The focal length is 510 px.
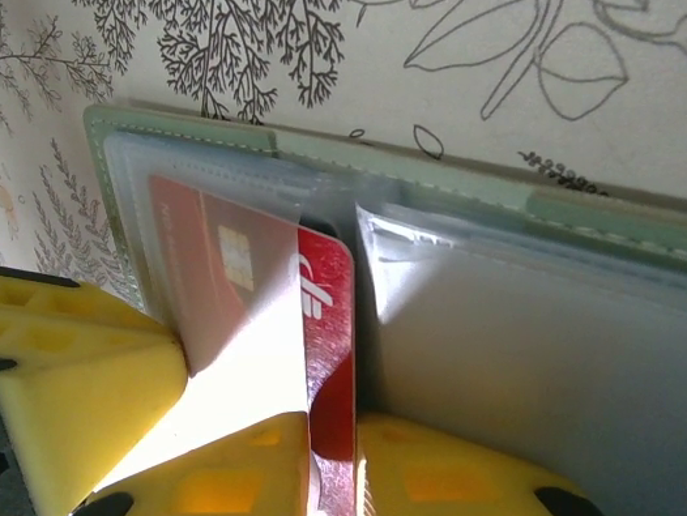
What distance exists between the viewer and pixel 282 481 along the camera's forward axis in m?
0.067

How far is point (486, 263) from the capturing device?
2.58 inches

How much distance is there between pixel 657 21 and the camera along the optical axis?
0.049 m

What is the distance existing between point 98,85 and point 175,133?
0.034 meters

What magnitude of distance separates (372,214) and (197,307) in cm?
5.5

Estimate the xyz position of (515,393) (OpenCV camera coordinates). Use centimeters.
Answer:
(2.3, 1.8, 7.1)

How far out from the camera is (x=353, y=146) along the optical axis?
7.7cm

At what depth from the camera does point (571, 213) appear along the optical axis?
59mm

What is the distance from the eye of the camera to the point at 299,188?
3.09 inches

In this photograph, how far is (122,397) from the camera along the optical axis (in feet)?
0.352

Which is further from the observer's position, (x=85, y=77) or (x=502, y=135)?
(x=85, y=77)

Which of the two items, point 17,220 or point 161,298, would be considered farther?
point 17,220

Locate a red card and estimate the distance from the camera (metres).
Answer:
(328, 306), 0.078 metres

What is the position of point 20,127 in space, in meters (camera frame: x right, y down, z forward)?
(-0.107, -0.043, 0.161)

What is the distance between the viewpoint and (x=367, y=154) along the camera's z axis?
75mm

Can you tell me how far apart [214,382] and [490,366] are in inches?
2.87

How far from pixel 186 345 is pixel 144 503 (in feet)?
0.208

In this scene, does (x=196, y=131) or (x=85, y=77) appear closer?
(x=196, y=131)
